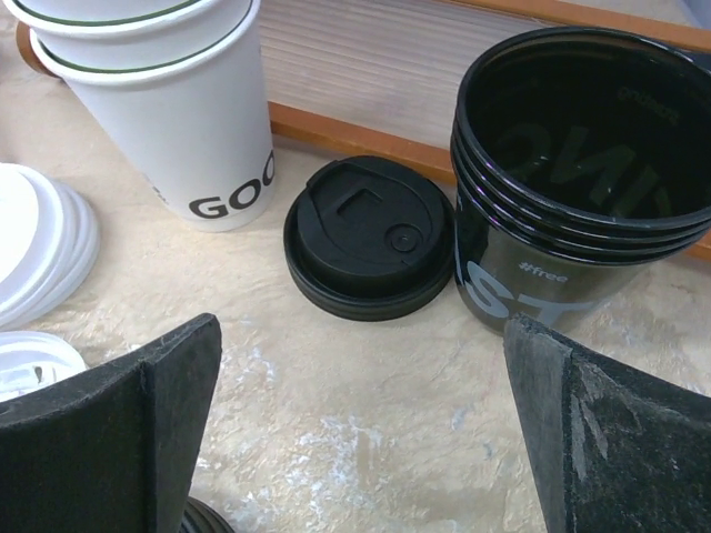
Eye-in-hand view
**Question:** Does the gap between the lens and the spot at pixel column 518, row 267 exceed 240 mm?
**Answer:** no

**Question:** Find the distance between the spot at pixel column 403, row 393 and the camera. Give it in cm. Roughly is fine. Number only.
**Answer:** 21

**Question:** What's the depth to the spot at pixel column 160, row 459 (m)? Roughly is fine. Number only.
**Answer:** 0.11

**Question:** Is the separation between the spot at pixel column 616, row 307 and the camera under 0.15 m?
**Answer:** no

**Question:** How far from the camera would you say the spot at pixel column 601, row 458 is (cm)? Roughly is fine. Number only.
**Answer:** 9

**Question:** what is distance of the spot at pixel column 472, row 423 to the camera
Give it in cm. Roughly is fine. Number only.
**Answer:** 21

